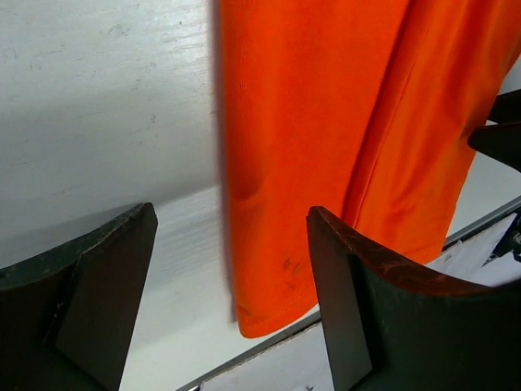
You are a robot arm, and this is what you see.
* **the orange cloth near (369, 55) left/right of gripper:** right
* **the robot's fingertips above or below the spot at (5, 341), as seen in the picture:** above
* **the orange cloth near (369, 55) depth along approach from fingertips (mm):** 62
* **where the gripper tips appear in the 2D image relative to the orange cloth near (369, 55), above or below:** below
